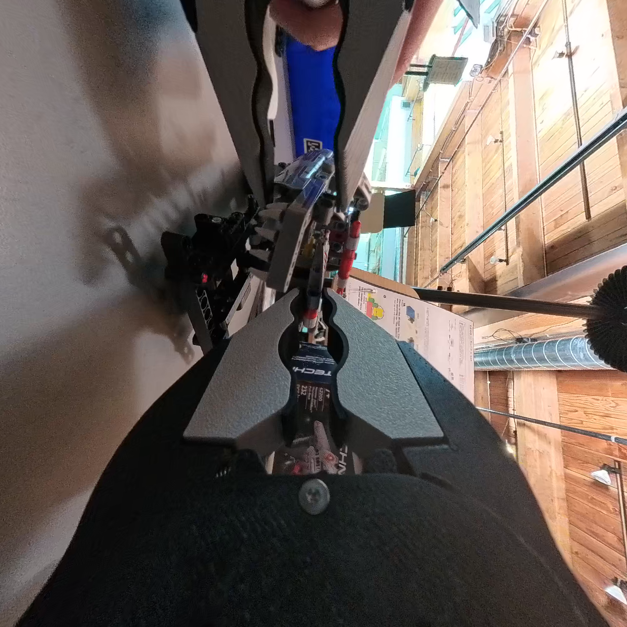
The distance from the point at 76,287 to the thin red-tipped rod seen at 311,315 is 0.087 m.
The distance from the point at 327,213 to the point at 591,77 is 4.947 m.
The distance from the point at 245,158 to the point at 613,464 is 3.755 m.
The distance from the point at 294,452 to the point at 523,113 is 5.563 m.
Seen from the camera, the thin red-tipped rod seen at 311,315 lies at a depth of 0.129 m.
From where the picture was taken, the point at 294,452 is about 0.344 m away.
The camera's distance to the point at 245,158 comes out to 0.112 m.
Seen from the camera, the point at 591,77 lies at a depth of 2.946 m.
